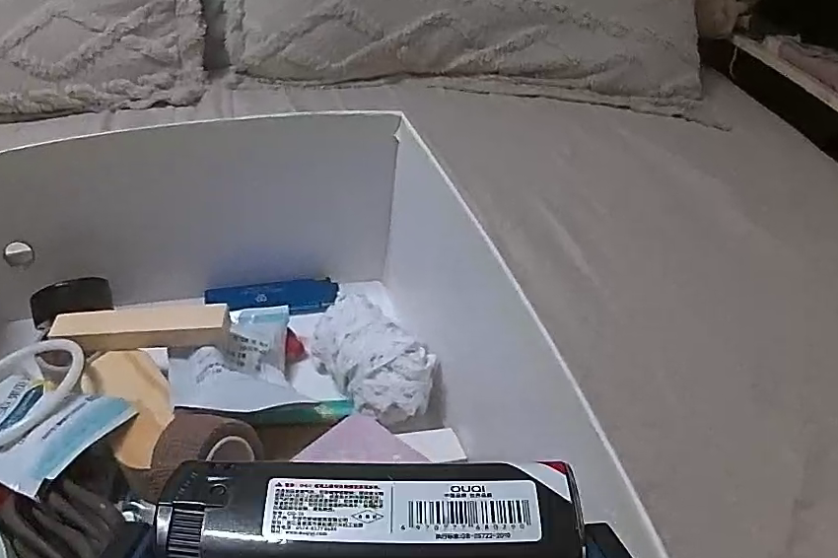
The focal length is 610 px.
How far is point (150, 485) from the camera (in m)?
0.231
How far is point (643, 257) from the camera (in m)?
0.456
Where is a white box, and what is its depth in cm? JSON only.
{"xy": [179, 209], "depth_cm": 31.8}
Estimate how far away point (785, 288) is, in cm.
45.4
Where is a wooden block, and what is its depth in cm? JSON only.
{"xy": [185, 325], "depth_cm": 28.2}
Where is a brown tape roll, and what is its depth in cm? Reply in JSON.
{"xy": [196, 437], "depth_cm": 22.9}
